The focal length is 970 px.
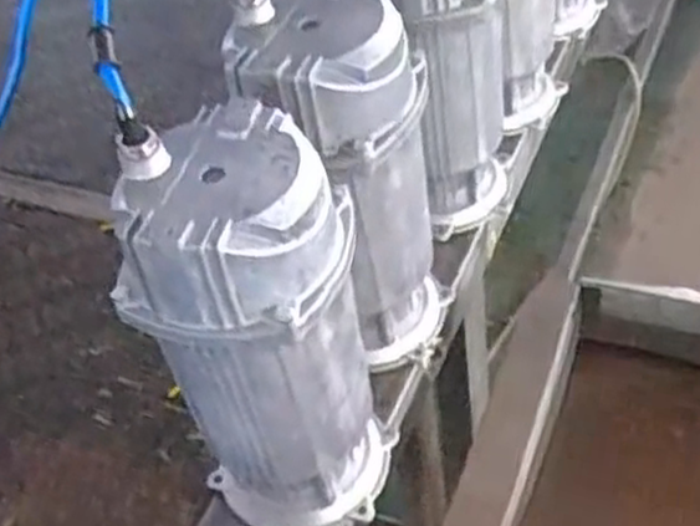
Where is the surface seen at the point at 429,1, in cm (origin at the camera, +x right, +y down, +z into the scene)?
(6.0, -19.7, 72.9)

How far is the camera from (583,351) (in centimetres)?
89.0

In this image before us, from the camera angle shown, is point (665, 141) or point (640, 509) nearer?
point (640, 509)

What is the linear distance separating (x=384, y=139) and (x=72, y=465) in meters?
0.368

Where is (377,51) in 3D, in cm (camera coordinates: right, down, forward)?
(1.7, -13.4, 61.4)

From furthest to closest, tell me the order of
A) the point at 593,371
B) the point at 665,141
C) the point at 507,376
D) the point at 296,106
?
the point at 665,141, the point at 593,371, the point at 507,376, the point at 296,106

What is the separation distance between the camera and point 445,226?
0.890 m

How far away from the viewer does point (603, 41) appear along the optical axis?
2.423m

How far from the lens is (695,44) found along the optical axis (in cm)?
240.7

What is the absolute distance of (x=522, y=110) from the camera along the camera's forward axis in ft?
3.231

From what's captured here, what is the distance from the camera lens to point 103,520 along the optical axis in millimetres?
736

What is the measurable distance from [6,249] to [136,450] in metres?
0.290

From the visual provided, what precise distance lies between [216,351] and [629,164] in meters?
1.709

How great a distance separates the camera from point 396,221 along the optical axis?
27.50 inches

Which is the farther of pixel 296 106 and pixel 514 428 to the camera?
pixel 514 428

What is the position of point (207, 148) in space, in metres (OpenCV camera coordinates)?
(-0.081, -0.065, 0.554)

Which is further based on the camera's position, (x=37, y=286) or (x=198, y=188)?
(x=37, y=286)

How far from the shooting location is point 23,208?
0.981 meters

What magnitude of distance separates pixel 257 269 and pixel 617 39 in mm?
2136

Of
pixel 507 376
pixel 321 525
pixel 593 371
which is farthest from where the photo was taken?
pixel 593 371

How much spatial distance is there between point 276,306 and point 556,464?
1.405 ft

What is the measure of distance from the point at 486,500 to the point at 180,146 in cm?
34.2

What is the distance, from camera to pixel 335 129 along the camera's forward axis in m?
0.614
